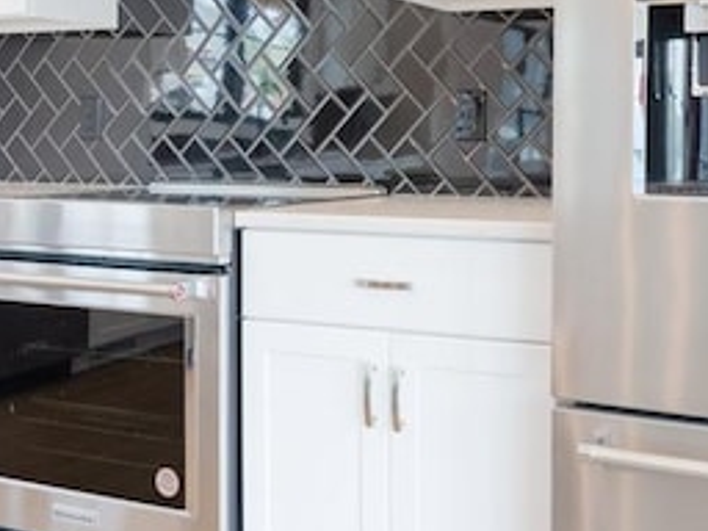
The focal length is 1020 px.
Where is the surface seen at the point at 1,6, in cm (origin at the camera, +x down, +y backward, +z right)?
(-72, -296, -96)

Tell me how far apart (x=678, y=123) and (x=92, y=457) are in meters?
1.52

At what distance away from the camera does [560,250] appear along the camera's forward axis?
1608mm

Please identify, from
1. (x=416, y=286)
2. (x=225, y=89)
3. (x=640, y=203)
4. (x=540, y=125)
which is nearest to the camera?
(x=640, y=203)

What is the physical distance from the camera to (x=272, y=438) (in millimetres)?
2173

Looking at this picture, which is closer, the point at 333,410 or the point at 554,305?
the point at 554,305

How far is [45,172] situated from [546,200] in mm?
1713

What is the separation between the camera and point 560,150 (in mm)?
1586

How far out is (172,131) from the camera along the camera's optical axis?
10.1ft

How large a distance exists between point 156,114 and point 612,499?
1.96m

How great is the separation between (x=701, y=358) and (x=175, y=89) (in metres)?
1.99

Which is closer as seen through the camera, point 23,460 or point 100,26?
point 23,460

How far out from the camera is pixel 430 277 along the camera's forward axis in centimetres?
195

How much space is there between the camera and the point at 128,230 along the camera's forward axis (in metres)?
2.24

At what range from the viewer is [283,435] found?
2.16m

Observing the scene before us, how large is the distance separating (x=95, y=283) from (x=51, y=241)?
0.52 ft

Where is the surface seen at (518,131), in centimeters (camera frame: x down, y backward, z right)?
(-33, -248, 41)

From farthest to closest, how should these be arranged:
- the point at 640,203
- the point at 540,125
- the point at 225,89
the point at 225,89 → the point at 540,125 → the point at 640,203

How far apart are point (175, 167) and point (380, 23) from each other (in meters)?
0.80

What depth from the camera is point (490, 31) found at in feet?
8.17

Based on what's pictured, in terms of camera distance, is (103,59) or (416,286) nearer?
(416,286)

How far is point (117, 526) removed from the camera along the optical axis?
2.35 m

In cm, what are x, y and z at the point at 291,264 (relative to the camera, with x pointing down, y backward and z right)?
(-1, -211, -12)
